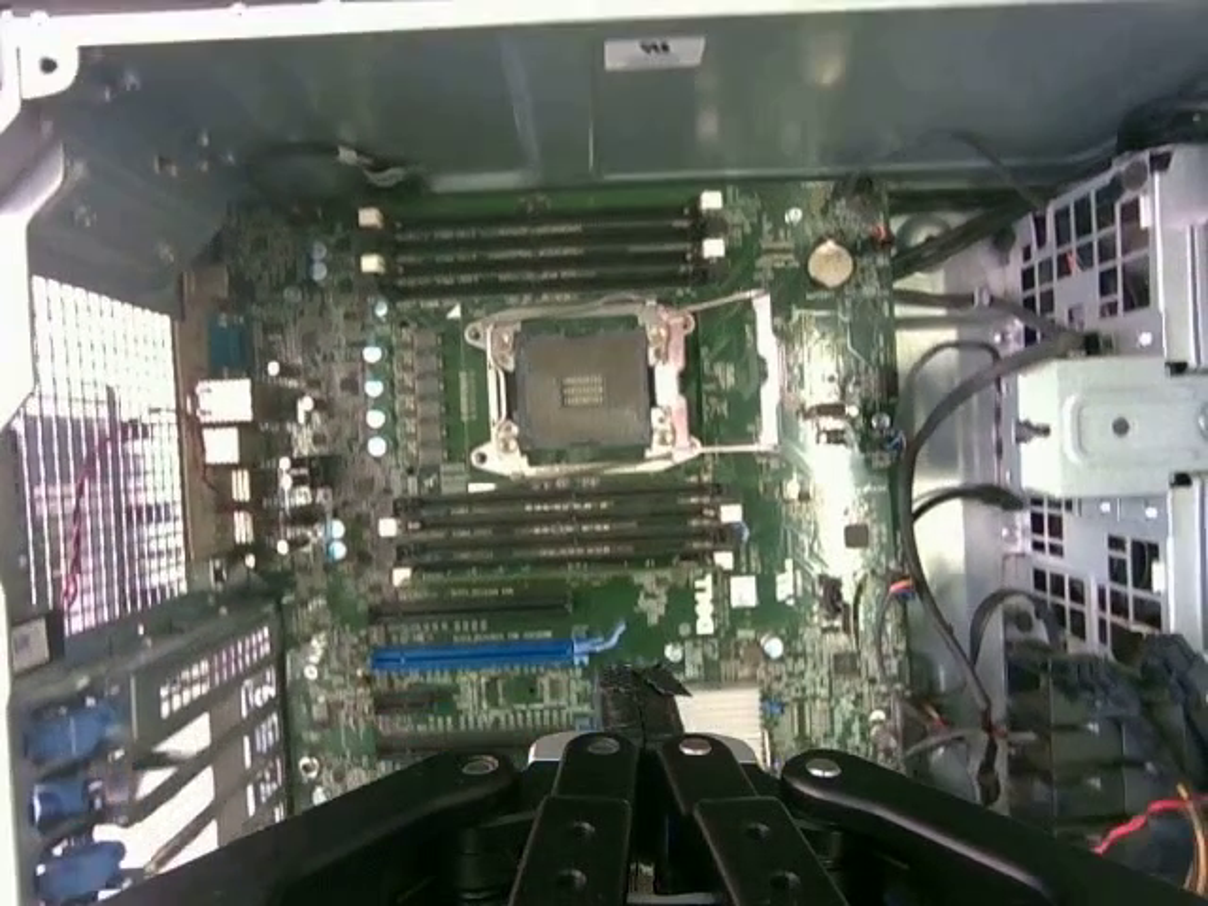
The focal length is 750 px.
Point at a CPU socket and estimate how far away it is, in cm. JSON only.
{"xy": [586, 397], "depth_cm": 33.3}
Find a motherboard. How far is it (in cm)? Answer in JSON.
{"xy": [586, 435], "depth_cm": 33.3}
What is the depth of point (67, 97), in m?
0.20
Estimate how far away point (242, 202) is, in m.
0.32
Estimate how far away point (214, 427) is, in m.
0.31
